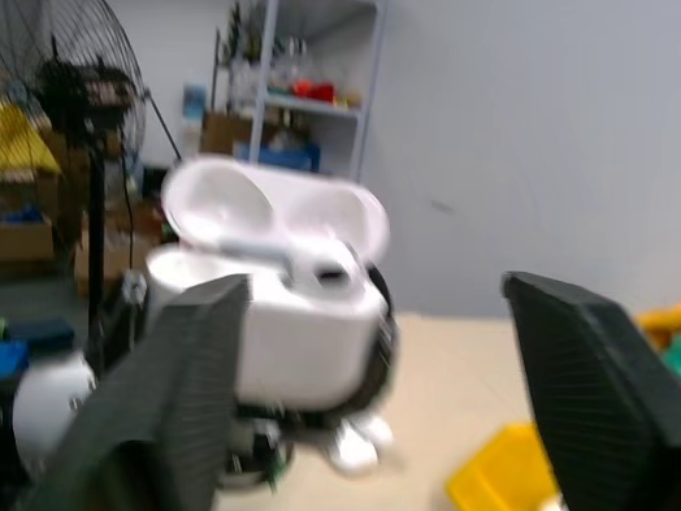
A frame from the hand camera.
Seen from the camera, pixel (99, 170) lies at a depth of 1159 mm.
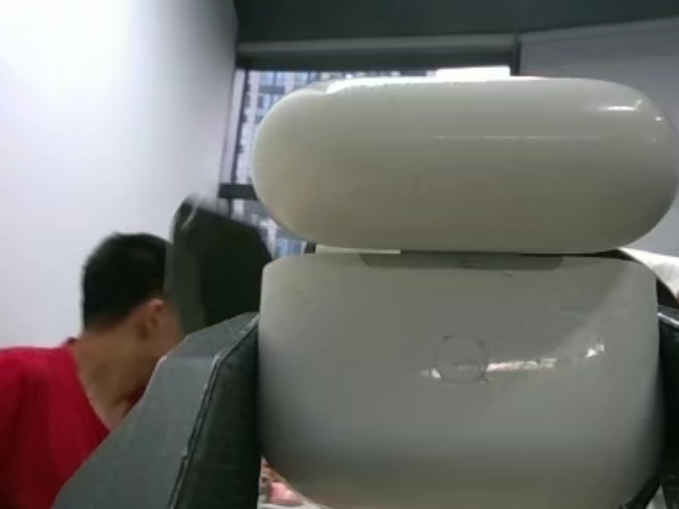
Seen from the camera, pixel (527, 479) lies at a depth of 81 mm.
